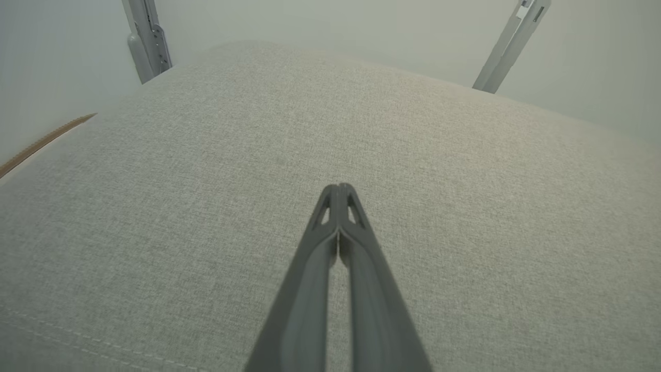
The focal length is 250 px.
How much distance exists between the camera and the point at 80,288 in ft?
0.460

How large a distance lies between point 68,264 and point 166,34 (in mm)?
860

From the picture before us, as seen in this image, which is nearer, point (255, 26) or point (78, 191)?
point (78, 191)

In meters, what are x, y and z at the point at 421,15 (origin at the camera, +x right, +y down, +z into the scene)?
(0.234, -0.417, 0.632)

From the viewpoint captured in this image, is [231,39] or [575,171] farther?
[231,39]

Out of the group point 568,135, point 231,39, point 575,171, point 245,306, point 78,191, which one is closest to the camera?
point 245,306

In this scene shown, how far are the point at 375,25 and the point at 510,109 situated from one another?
0.443 metres

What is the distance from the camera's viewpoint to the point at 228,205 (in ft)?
0.609

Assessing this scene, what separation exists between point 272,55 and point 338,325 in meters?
0.379

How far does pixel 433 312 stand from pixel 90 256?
0.727 feet

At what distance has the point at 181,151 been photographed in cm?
21.4

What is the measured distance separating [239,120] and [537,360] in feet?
0.992

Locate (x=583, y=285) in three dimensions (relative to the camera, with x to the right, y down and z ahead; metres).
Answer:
(0.198, 0.084, 0.186)

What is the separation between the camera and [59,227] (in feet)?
0.521

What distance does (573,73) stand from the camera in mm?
655

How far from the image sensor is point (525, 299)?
0.174 metres

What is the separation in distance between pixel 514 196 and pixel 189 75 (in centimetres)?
39.3

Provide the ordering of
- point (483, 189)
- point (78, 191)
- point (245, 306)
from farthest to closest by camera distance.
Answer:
point (483, 189) → point (78, 191) → point (245, 306)

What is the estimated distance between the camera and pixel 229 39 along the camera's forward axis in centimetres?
74.0

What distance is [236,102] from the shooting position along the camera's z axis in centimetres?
27.5

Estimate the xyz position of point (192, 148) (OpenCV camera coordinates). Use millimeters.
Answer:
(-120, -26, 218)

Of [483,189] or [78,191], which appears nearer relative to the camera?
[78,191]

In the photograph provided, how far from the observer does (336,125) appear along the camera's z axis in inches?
10.54
